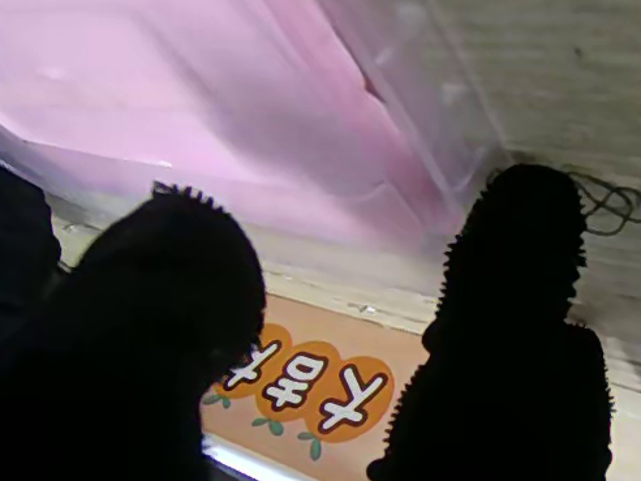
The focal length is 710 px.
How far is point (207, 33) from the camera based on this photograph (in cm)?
11.7

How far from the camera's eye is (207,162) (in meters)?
0.162

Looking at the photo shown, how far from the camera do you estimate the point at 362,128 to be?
0.117 metres

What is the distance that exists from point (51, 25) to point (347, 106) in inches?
2.43

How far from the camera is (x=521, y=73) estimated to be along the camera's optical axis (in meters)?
0.089

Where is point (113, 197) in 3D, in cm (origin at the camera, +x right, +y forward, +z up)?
(-5.6, 22.0, 1.2)

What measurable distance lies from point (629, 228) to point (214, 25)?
0.229 ft

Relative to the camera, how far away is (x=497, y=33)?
0.086 m

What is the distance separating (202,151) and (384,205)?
0.043 metres

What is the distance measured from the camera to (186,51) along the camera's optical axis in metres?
0.125

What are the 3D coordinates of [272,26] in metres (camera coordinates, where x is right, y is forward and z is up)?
(-0.006, 0.107, 0.030)

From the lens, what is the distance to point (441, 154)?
0.113 m

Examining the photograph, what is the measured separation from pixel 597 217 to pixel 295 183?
0.063m

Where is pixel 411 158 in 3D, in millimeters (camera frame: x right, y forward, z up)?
(15, 117, 13)

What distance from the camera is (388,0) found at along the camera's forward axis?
0.297 ft

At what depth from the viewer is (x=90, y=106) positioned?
167 millimetres
